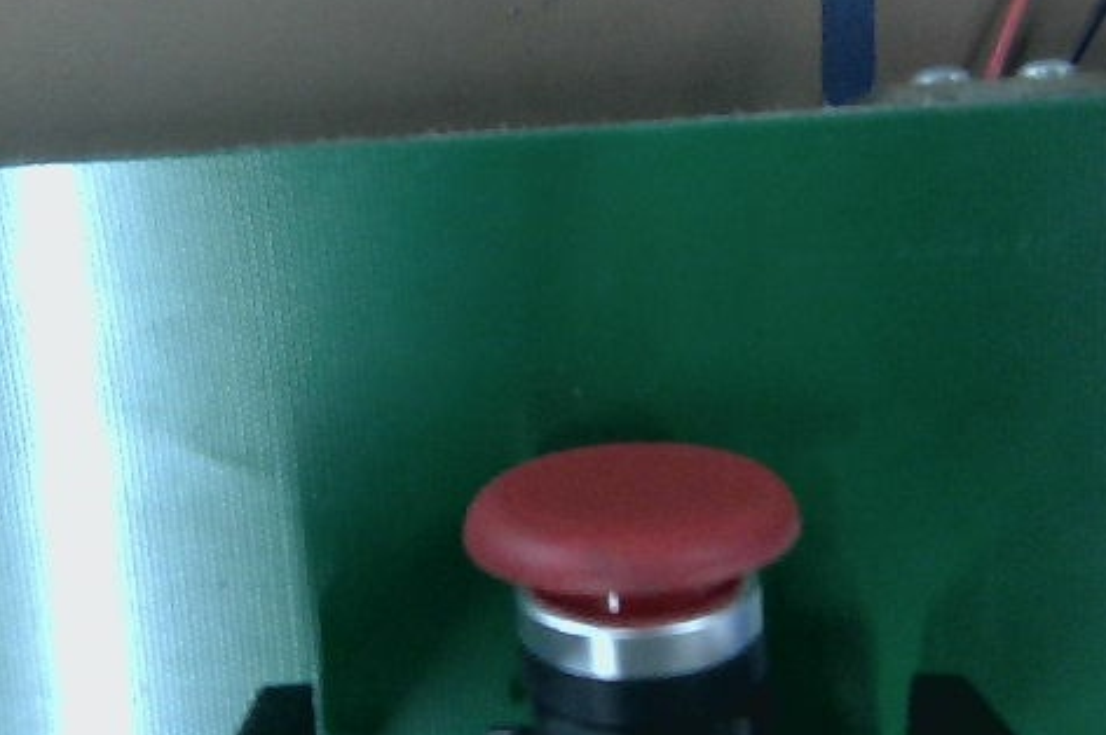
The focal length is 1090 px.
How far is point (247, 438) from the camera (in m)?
0.151
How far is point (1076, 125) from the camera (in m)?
0.142
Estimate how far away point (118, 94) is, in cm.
21.5
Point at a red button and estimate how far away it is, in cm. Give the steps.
Location: (624, 532)
Edge pixels: (465, 532), (797, 532)
Size in the image = 797 - 465 = 332 px
Actual size ≈ 4.0 cm
Depth = focal length · actual size / size in the image = 1090 · 4.0 / 332 = 13.1 cm
